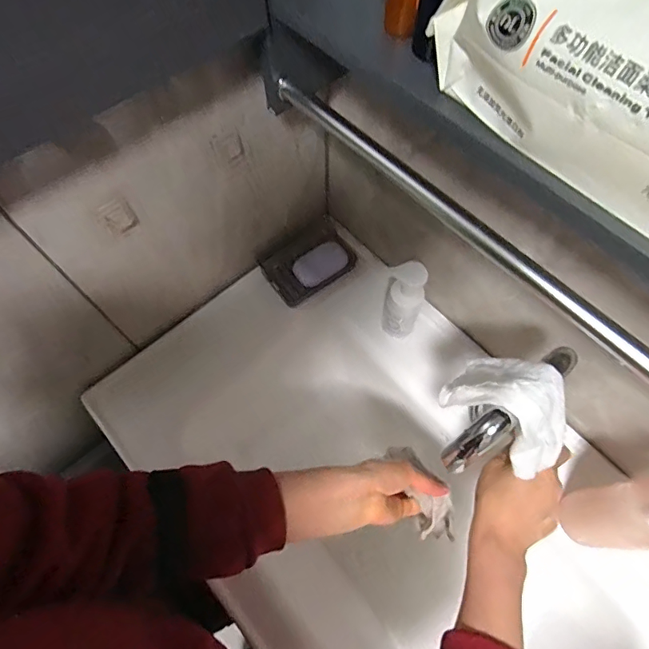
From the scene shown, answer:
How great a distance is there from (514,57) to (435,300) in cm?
44.7

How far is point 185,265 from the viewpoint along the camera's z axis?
593 millimetres

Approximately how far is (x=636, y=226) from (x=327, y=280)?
0.476 m

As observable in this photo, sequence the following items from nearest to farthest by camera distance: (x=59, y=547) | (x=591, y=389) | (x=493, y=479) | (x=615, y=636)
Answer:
(x=59, y=547), (x=493, y=479), (x=591, y=389), (x=615, y=636)

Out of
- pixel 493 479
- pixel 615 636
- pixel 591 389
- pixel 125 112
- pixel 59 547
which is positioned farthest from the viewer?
pixel 615 636

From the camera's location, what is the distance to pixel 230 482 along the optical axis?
37.6 centimetres

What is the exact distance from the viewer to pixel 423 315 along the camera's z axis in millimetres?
659

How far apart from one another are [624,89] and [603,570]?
27.85 inches

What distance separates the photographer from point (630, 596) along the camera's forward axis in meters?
0.614

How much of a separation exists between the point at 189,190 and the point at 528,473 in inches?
17.80

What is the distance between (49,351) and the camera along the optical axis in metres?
0.531

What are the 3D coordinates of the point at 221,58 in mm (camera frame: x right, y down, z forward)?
(-85, -220, 372)

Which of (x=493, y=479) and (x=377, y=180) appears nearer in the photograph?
(x=493, y=479)

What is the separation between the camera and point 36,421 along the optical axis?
584 mm

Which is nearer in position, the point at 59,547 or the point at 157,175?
the point at 59,547

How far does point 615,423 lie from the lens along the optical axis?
54.1 cm

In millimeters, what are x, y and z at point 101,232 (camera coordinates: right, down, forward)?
(-233, -95, 468)

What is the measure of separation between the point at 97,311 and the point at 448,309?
1.537 ft

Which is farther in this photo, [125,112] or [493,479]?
[493,479]

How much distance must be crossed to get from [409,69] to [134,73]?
0.659 ft

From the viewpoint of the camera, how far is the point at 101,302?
536 millimetres

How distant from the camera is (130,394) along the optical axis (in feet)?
2.058

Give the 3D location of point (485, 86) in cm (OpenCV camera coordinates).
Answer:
(9.7, -14.3, 27.1)
